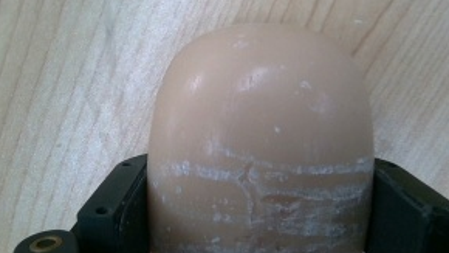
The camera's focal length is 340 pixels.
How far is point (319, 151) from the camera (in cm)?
6.7
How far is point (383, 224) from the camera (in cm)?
7.9
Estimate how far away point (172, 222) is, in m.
0.07
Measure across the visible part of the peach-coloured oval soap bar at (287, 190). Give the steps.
Physical span ≈ 5.0 cm
Edges: (149, 190), (369, 190)
Span in the image = 369 - 149 = 220 px
